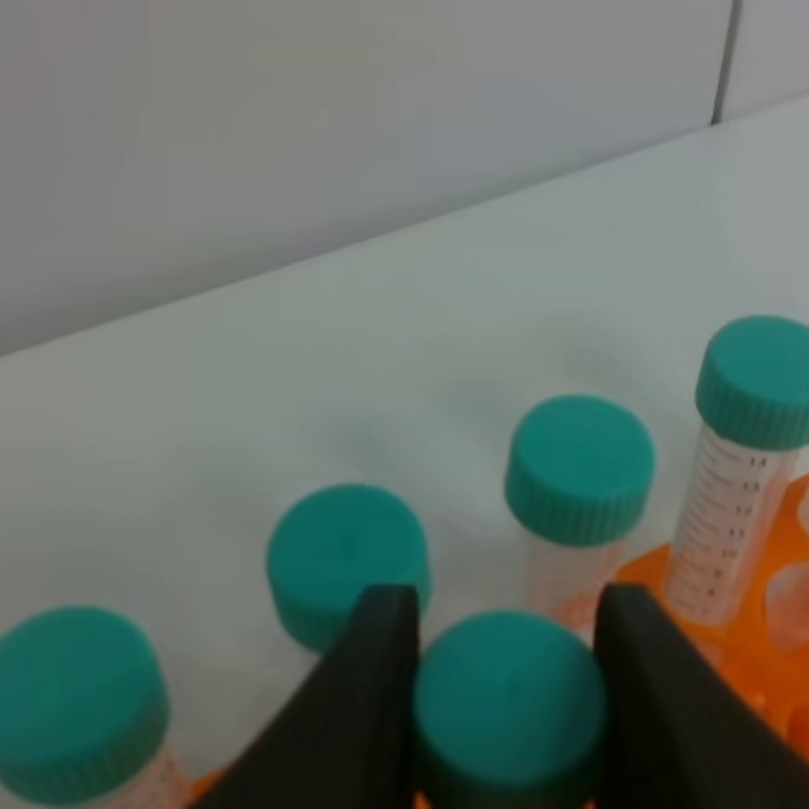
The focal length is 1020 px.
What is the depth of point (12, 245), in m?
0.322
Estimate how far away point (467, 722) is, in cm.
10.2
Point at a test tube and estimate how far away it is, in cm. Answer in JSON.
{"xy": [767, 386], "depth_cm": 15.3}
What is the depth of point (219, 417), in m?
0.322
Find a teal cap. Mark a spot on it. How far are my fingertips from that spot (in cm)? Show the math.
Where the fingertips would meet: pixel (508, 660), depth ≈ 12.4 cm
Teal cap: pixel (509, 690), depth ≈ 10.6 cm
Ahead = object depth - fingertip depth = 10.6 - 12.4 = -1.8 cm
Right of the fingertips ≈ 0.0 cm
Down from the fingertips ≈ -0.1 cm
Total distance = √(ahead² + right² + down²) = √((-1.8)² + 0.0² + (-0.1)²) = 1.8 cm
